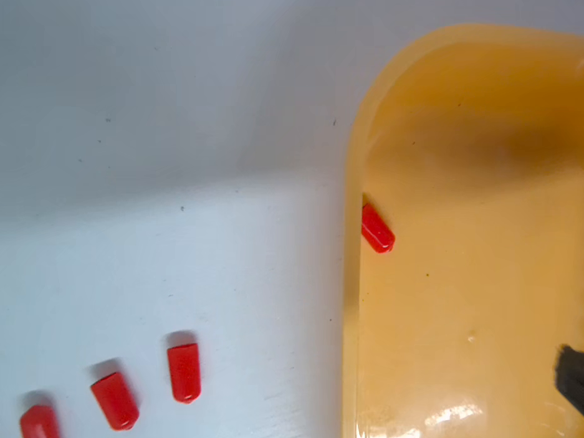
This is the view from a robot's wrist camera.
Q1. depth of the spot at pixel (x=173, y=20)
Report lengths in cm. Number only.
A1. 20.2

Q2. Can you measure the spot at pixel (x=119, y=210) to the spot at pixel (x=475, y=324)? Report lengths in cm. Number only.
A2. 17.9

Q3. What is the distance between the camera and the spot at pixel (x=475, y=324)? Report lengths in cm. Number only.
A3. 20.6

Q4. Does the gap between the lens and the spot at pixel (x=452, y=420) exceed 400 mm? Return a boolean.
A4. false

